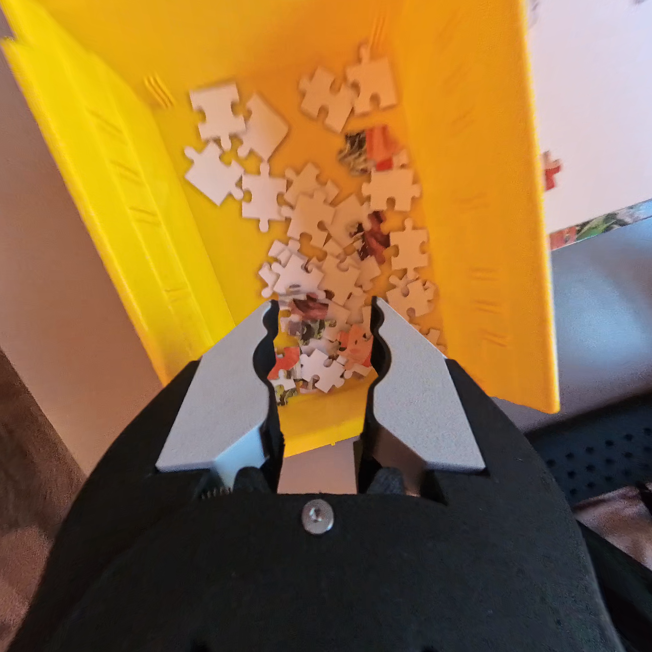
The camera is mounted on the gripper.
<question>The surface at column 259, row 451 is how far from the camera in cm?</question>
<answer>7.2 cm.</answer>
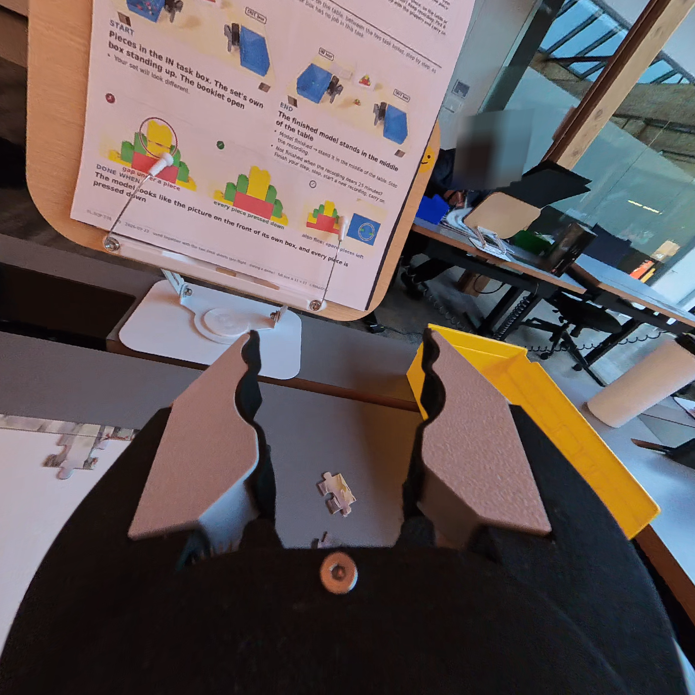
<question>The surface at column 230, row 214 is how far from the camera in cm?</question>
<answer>30.1 cm.</answer>
